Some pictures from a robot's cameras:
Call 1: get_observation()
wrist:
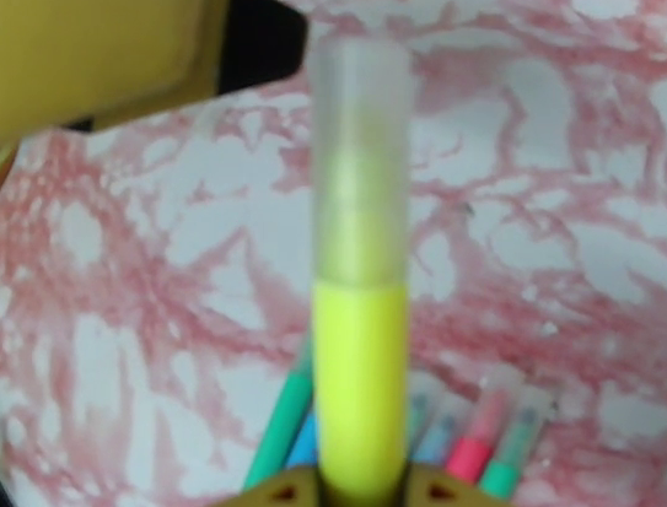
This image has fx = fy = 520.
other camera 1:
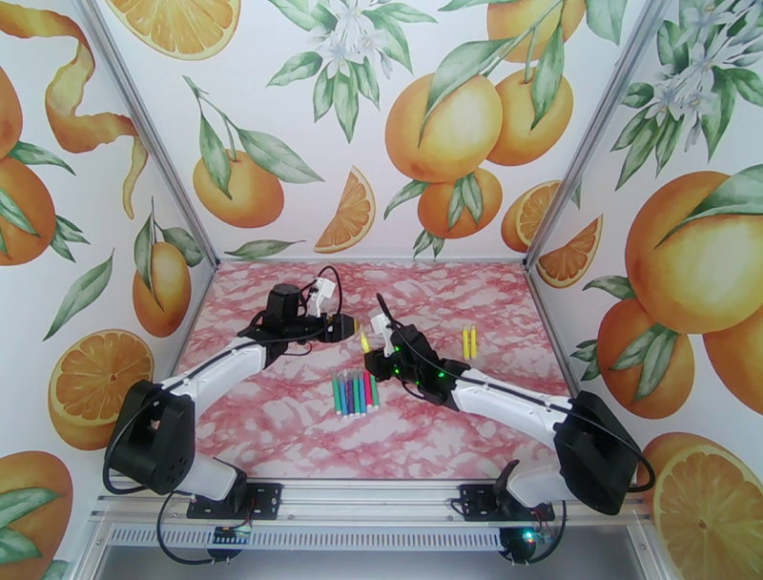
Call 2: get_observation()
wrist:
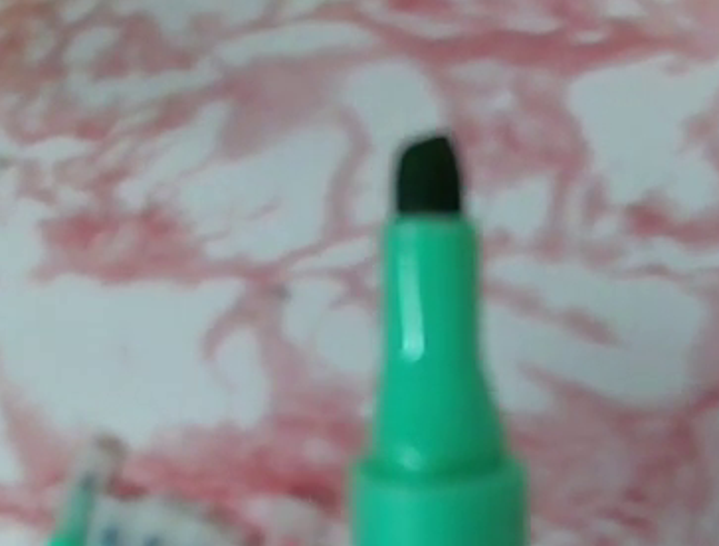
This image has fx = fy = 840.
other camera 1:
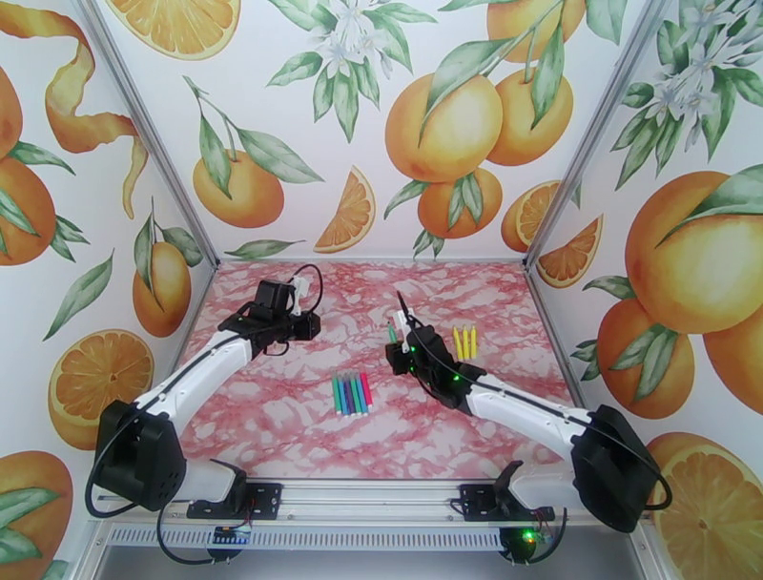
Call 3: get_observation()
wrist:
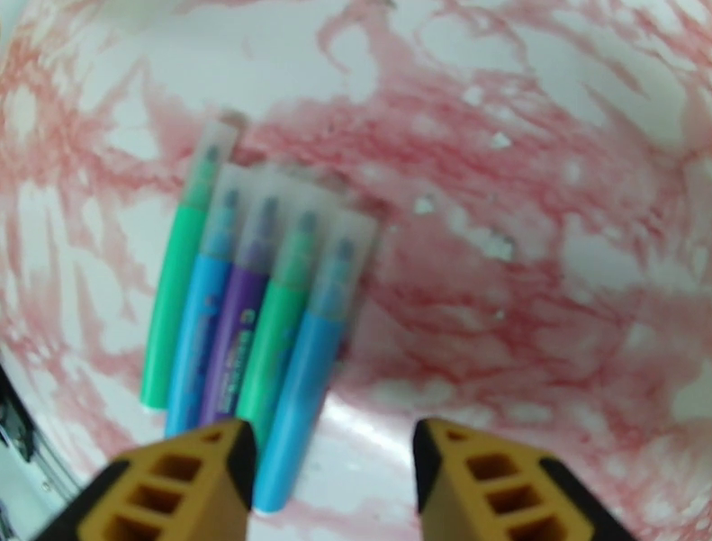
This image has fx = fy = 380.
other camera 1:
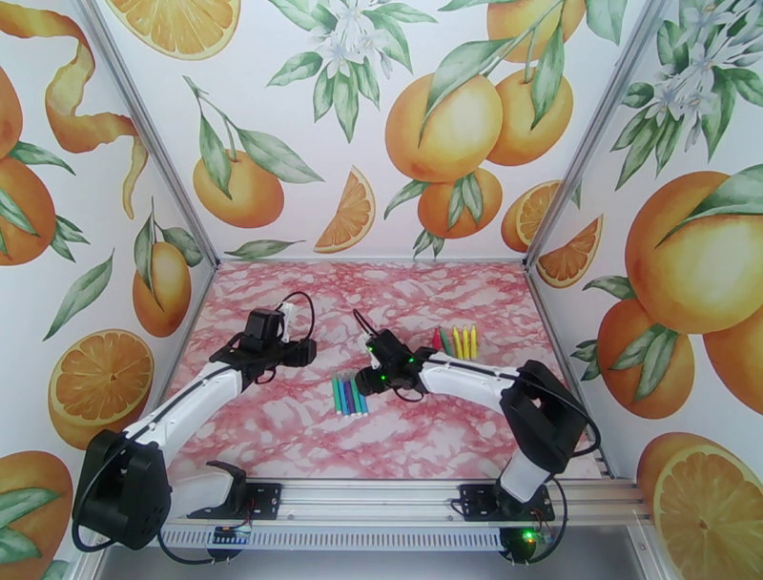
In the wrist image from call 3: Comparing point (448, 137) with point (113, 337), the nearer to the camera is point (448, 137).
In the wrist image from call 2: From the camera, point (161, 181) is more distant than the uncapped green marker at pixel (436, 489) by 27 centimeters.
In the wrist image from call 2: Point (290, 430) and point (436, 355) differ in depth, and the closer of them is point (436, 355).
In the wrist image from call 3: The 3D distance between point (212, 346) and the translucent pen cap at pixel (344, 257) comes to 6 centimeters.
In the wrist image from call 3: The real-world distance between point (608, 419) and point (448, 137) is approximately 13 centimeters.
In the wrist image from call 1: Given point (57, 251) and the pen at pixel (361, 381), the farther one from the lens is point (57, 251).
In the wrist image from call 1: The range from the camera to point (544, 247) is 23 centimeters.
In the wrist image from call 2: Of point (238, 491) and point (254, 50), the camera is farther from point (254, 50).
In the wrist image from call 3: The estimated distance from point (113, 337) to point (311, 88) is 15 centimeters.
